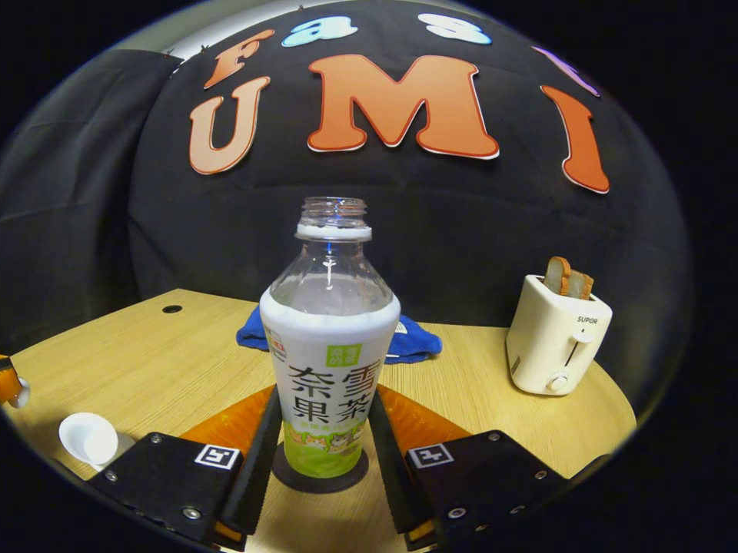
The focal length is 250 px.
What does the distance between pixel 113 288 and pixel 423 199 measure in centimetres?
91.8

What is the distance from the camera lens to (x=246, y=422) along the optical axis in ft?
0.258

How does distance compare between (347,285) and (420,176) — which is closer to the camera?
(347,285)

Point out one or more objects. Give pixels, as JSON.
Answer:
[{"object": "dark round coaster", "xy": [320, 485]}, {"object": "water bottle", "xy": [328, 361]}]

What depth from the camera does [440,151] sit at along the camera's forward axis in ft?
1.098

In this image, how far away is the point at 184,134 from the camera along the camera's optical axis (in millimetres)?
421

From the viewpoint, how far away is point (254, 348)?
1.080 ft

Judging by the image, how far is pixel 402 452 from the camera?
2.65 inches

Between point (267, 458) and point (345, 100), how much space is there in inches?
20.42

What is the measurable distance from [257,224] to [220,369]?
0.326m

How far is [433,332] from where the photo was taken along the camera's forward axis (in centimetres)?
43.2

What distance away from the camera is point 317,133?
364 mm

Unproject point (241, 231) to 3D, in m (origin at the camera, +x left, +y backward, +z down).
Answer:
(0.265, -0.461, -0.112)

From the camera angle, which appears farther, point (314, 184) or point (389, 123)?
point (314, 184)

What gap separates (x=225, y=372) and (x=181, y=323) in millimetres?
212

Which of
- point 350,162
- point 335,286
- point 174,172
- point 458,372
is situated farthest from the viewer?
point 174,172

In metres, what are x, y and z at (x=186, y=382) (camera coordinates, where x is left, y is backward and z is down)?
(0.225, -0.220, 0.155)

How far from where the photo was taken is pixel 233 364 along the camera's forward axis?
0.281 meters
